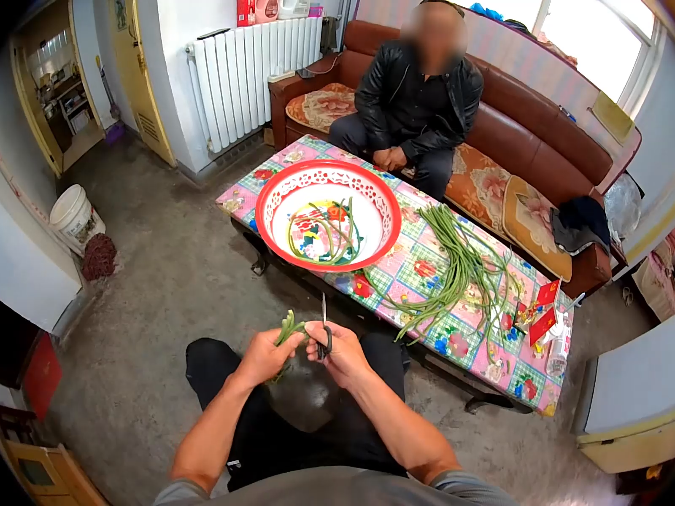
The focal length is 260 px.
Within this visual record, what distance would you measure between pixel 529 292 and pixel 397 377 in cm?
53.1

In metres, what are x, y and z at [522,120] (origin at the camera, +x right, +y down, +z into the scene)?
(1.013, -0.732, 1.013)

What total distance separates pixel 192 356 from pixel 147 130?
1666mm

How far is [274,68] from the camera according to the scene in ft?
3.780

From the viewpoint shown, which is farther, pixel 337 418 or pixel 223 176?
pixel 223 176

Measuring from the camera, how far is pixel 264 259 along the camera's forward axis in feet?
3.544

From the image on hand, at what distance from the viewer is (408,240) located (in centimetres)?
73.3

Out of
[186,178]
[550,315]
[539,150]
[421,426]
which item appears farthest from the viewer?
[186,178]

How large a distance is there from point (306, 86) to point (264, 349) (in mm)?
1614

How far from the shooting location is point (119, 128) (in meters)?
1.417

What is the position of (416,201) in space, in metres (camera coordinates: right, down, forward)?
(0.259, -0.167, 0.810)

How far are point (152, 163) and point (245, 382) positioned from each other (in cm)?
173.4

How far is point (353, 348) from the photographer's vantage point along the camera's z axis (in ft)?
1.373

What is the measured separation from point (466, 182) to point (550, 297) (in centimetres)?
71.8

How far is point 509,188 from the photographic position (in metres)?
1.137

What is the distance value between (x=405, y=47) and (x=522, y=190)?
3.187 feet

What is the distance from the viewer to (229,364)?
1.744 feet

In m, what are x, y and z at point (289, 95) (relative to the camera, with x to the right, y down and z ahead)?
(-0.301, -0.974, 1.372)

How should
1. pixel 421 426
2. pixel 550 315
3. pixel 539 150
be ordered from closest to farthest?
pixel 421 426, pixel 550 315, pixel 539 150

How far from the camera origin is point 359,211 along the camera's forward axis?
0.727 m

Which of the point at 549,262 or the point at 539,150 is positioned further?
the point at 539,150

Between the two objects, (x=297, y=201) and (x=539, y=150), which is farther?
(x=539, y=150)

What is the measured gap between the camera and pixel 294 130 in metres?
1.358
